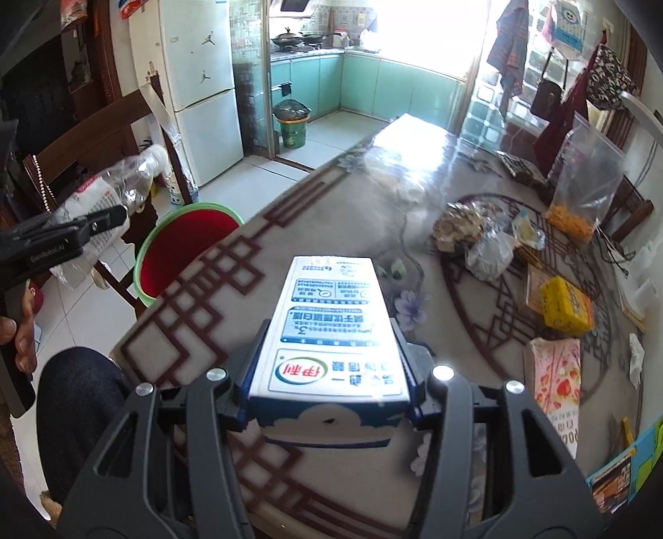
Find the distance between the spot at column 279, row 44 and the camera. About 170.4 cm from the camera.
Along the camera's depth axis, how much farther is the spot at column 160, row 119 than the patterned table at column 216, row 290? The gap is 19.1 cm.
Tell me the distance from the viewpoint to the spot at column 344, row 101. 254.6 cm from the camera.
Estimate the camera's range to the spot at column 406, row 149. That's 51.8 cm.
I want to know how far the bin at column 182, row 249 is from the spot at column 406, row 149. Straight line: 54.7 cm.
